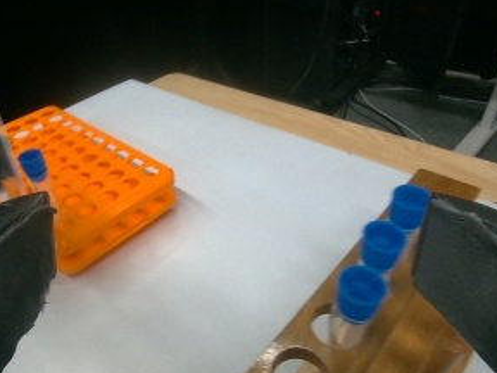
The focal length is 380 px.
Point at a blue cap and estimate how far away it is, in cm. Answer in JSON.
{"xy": [361, 284], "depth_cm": 13.8}
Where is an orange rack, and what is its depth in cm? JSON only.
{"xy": [113, 183], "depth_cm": 33.2}
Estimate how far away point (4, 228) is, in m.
0.071
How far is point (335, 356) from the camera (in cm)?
15.4
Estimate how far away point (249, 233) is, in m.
0.331
